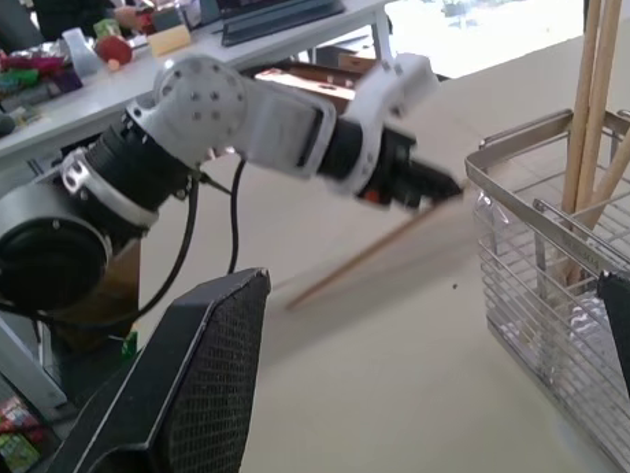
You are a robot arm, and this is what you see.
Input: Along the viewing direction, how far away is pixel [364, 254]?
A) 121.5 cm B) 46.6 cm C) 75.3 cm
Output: B
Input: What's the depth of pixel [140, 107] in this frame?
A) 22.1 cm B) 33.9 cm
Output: B
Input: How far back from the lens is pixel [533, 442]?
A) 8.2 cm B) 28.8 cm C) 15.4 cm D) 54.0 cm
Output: B
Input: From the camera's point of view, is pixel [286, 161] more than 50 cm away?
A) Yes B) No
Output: B
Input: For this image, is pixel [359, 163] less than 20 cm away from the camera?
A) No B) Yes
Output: A
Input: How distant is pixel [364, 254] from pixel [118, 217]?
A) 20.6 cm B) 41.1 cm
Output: A
